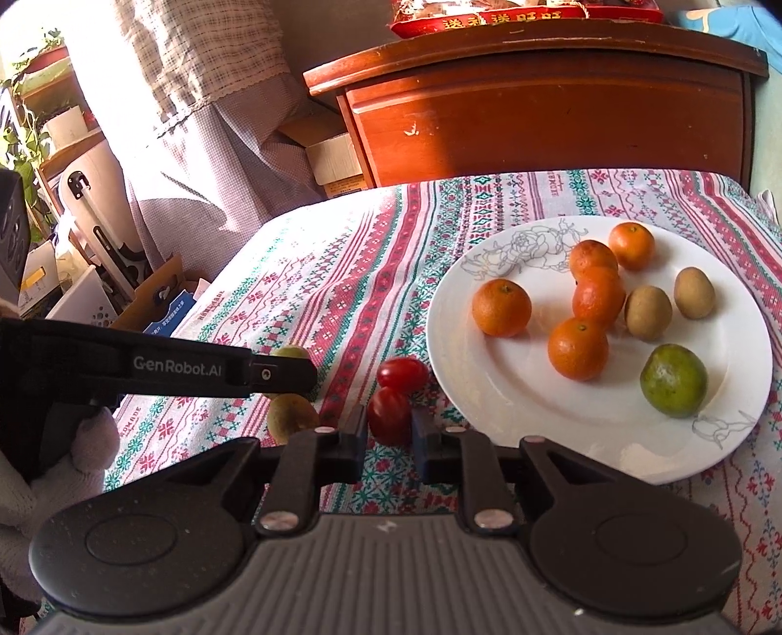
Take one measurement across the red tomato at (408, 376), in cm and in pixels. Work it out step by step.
Physical size ≈ 2.5 cm
Opposite edges: (379, 365), (427, 383)
Size in the image = √((427 − 379)² + (383 − 365)²) = 51 px
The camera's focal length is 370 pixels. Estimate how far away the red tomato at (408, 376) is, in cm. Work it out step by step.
Depth = focal length × physical size / size in the image = 370 × 2.5 / 51 = 18.1 cm
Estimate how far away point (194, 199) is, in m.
0.51
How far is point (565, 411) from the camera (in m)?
0.14
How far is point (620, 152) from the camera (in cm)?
27.1
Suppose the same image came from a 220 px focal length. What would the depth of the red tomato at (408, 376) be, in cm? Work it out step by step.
Depth = focal length × physical size / size in the image = 220 × 2.5 / 51 = 10.8 cm
